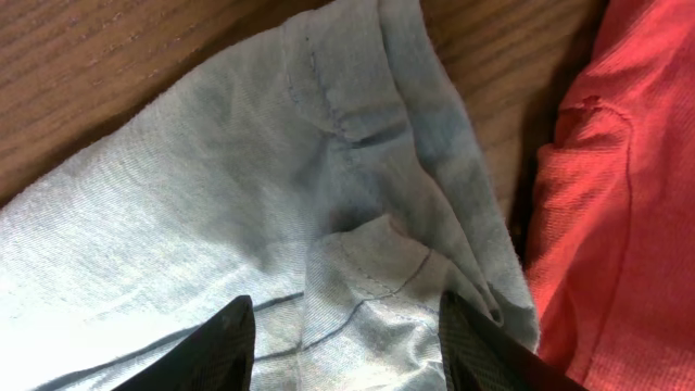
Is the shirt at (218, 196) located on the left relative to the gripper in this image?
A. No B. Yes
B

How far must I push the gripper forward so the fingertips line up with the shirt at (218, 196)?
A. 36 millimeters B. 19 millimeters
B

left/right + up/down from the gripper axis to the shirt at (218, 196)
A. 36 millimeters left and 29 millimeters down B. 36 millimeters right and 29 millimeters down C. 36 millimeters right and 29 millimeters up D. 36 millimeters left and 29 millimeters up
D

